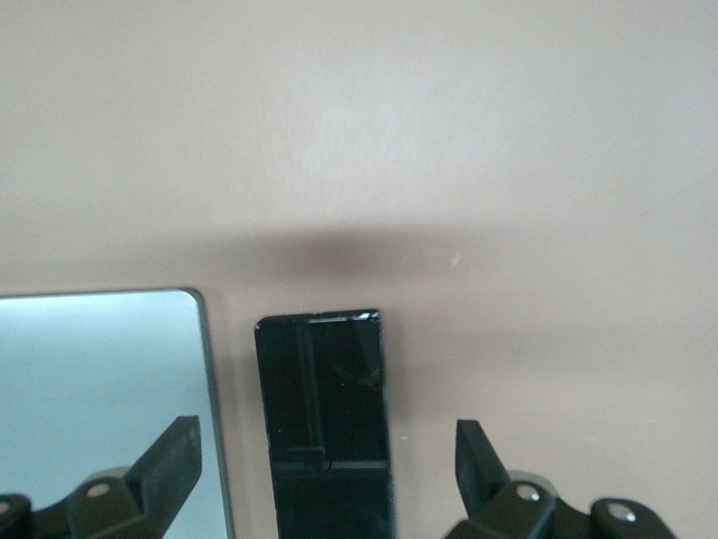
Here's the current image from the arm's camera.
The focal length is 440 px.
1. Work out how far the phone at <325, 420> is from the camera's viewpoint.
10.0 inches
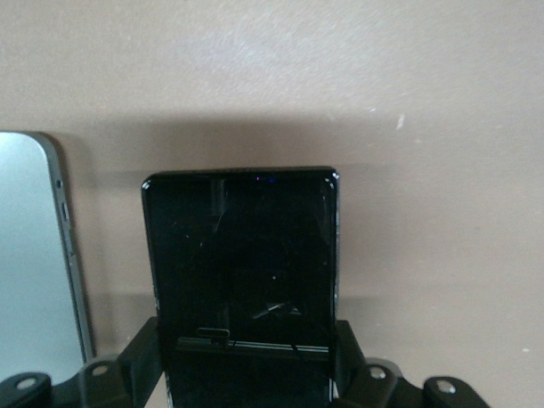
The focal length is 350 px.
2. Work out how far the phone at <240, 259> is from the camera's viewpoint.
4.9 inches
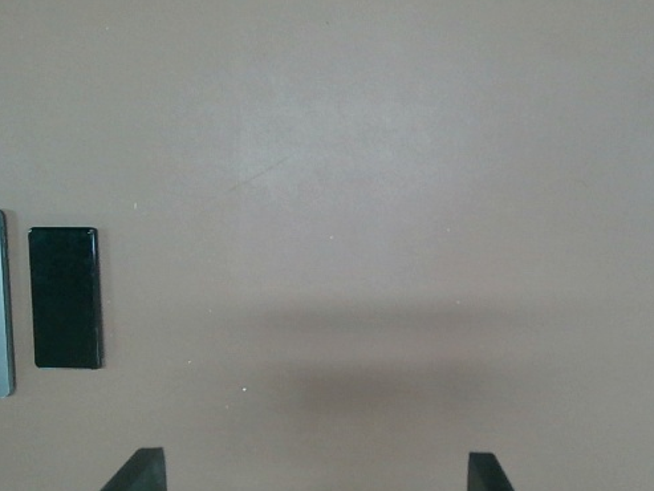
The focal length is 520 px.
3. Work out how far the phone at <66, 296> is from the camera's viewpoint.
22.7 inches
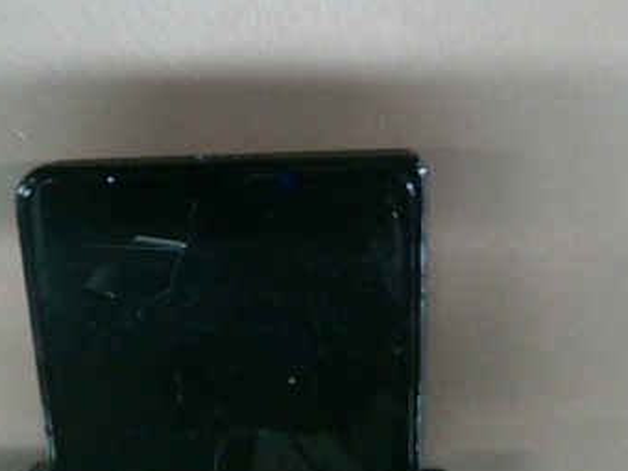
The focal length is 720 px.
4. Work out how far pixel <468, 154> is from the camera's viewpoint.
5.4 inches
